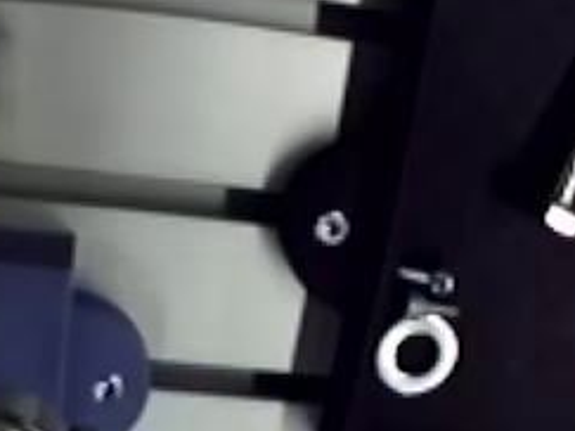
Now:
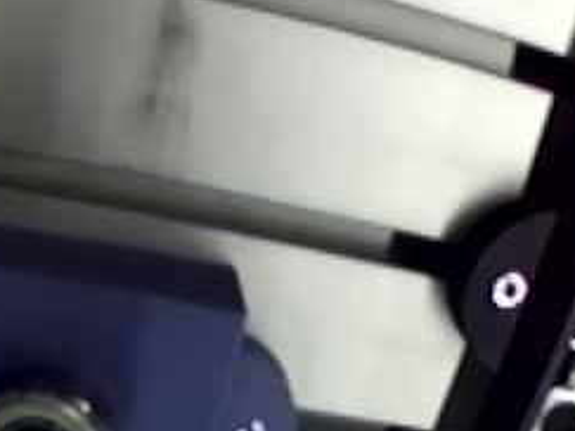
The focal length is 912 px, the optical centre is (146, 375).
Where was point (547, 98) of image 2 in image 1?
[347, 46]
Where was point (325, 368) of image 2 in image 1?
[175, 321]
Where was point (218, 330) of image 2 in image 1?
[49, 287]
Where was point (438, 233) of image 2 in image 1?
[261, 184]
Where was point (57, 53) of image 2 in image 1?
out of view
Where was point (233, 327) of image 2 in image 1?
[61, 283]
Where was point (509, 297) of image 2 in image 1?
[333, 235]
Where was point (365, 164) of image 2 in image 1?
[181, 128]
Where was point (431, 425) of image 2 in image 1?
[288, 367]
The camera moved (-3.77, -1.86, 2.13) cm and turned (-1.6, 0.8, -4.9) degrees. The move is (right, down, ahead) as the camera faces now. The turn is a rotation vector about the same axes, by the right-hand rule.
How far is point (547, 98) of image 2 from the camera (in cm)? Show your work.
In image 1: (347, 46)
Lens distortion: too large to triangulate
Depth by eye ≈ 18.4 cm
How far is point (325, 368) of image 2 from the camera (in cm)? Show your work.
In image 1: (175, 321)
Lens distortion: small
Without the rotation = (175, 321) rotated by (1.6, -0.8, 4.9) degrees = (168, 298)
Disparity in x = 168 − 325 = -157 px
Pixels from centre = 168 − 146 = 22 px
Depth = (focal length × move right − pixels from centre × move ahead) ÷ disparity = (912 × (-3.77) − 22 × 2.13) ÷ (-157) = (-3438.24 − 46.86) ÷ (-157) = -3485.1 ÷ (-157) = 22.2 cm
